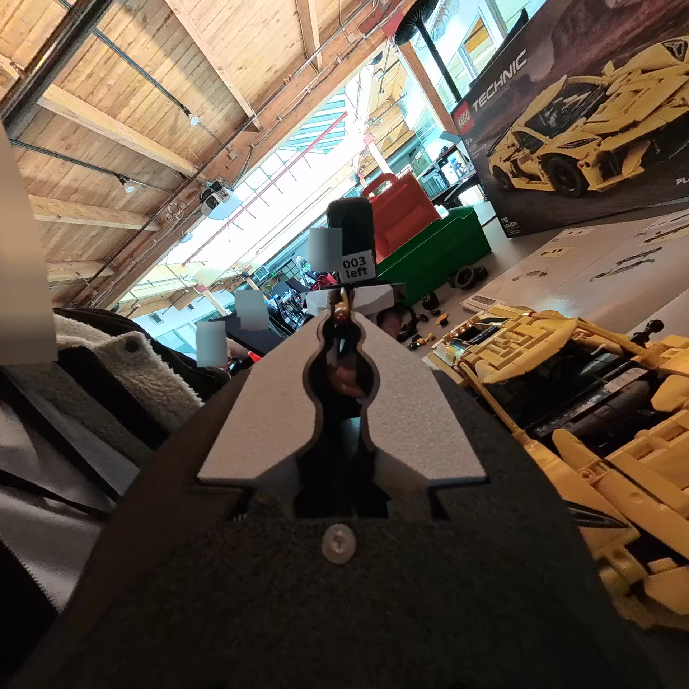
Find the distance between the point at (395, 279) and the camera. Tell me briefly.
Close to 0.636 m.
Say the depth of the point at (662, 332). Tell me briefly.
Approximately 0.198 m.
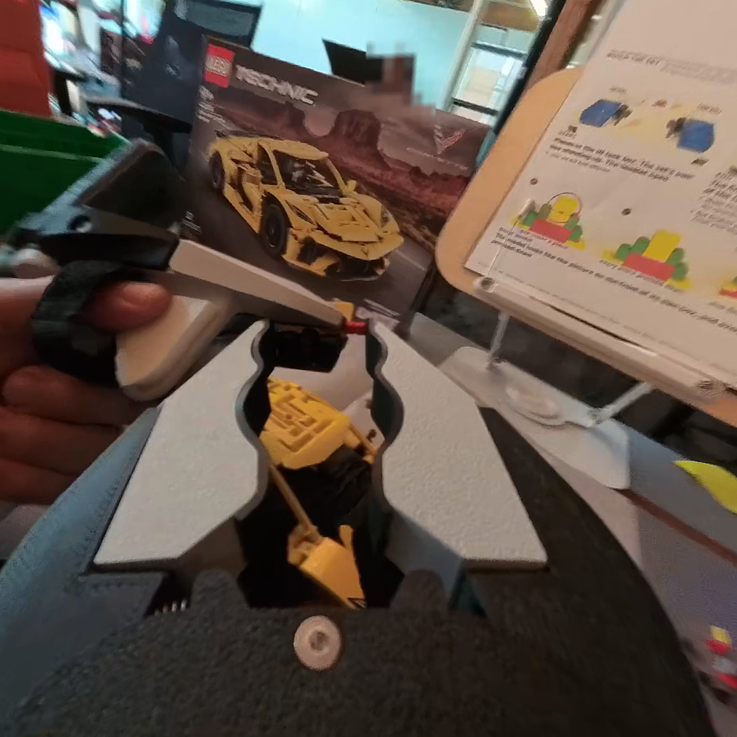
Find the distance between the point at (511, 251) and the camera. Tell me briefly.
Close to 0.419 m.
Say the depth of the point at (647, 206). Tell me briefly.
Approximately 0.384 m.
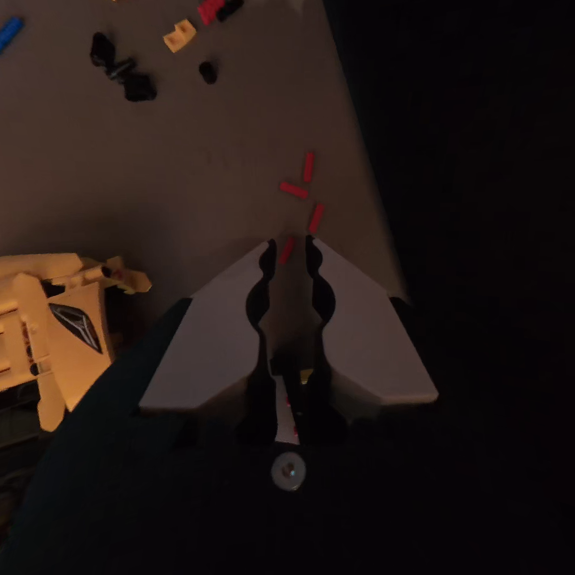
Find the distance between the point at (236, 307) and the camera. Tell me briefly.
Close to 0.092 m.
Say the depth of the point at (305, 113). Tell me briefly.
Approximately 0.153 m.
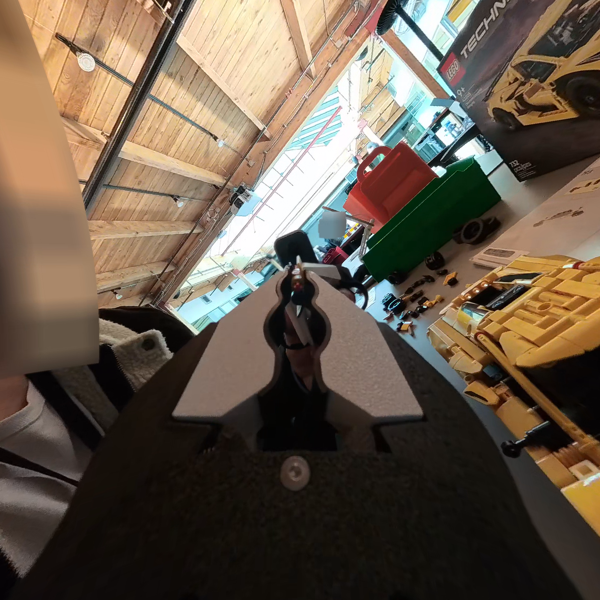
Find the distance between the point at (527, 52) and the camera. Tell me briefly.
Close to 0.328 m.
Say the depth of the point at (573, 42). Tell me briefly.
Approximately 0.288 m.
